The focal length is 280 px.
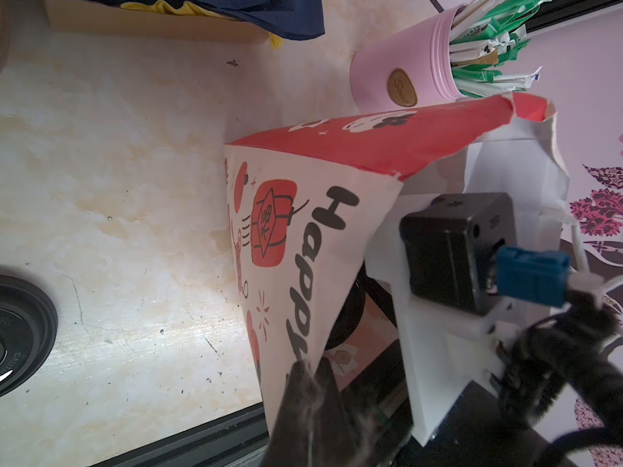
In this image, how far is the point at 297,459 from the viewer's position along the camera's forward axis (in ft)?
0.19

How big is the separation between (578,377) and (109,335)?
33.8 cm

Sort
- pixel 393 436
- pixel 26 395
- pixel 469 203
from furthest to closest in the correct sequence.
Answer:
pixel 26 395, pixel 393 436, pixel 469 203

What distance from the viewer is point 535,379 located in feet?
0.31

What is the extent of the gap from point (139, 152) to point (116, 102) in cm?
4.4

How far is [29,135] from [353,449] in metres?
0.31

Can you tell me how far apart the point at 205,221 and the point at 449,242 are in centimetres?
28.5

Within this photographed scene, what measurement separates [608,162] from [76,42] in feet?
2.71

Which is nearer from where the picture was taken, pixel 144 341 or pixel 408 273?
pixel 408 273

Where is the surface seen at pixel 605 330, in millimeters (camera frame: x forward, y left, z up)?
(77, -80, -24)

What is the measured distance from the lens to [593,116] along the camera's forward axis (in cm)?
54.2

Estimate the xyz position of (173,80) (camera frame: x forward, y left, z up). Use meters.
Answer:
(0.275, 0.142, 0.148)

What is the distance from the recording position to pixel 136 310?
0.932 ft

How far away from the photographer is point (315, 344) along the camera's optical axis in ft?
0.31

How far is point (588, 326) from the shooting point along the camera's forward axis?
79 millimetres

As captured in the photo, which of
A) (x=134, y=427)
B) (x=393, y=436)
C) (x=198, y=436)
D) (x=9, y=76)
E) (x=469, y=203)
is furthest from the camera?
(x=198, y=436)

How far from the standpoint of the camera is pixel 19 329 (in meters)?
0.21

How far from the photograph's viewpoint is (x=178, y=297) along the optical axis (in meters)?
0.31

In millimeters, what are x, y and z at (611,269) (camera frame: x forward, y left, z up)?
(521, -558, -62)

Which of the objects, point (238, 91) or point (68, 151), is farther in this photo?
point (238, 91)

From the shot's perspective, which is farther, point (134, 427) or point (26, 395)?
point (134, 427)

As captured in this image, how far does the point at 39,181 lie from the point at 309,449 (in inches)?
11.38

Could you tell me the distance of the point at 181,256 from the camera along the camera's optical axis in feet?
1.00
